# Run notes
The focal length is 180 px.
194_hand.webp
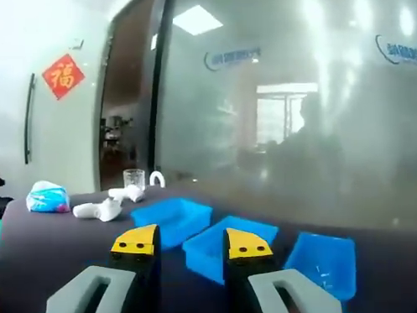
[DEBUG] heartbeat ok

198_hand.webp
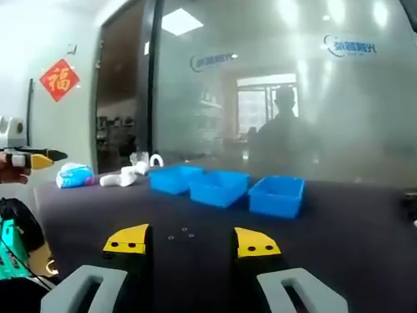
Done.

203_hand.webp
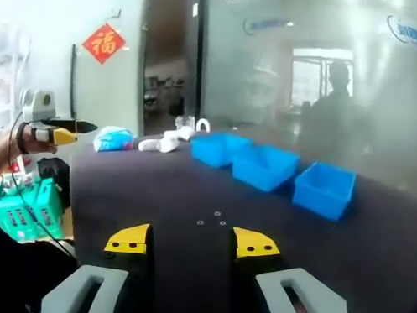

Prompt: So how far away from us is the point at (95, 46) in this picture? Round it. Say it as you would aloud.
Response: one hundred twenty-one centimetres

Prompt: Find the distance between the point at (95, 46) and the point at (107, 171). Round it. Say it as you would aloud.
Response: one hundred fifty-eight centimetres

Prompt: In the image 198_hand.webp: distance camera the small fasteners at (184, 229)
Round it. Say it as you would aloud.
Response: thirty-one centimetres

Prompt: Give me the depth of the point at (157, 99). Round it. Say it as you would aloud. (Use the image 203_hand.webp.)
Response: one hundred fifty-five centimetres

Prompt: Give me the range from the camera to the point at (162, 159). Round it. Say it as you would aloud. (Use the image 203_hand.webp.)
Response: fifty-two centimetres

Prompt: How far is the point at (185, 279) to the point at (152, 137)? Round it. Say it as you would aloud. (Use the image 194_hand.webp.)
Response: seventy-two centimetres

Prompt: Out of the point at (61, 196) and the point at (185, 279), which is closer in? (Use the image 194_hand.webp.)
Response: the point at (185, 279)

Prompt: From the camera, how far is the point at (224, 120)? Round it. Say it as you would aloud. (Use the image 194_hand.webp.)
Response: sixty-two centimetres

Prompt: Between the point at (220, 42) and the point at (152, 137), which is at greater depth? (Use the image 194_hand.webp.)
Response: the point at (152, 137)

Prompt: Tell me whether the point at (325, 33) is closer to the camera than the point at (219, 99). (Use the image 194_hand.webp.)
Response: yes

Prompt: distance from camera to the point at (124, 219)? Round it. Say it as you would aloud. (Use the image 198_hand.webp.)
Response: thirty-three centimetres

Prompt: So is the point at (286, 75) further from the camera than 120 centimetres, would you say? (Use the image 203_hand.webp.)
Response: no

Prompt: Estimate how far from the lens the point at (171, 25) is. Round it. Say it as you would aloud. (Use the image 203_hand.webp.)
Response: one hundred fourteen centimetres

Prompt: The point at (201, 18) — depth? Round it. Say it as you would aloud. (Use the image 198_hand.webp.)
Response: seventy-four centimetres

